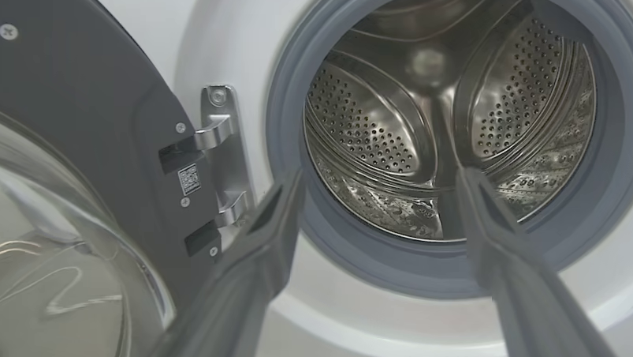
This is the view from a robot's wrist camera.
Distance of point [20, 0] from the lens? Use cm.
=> approximately 21.2cm
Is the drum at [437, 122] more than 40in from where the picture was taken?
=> no
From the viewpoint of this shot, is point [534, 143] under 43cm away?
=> no
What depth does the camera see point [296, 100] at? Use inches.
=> approximately 13.3in
